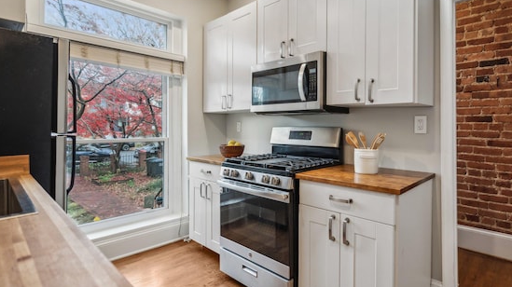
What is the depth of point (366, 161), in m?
1.838
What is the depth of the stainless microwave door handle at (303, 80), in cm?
212.8
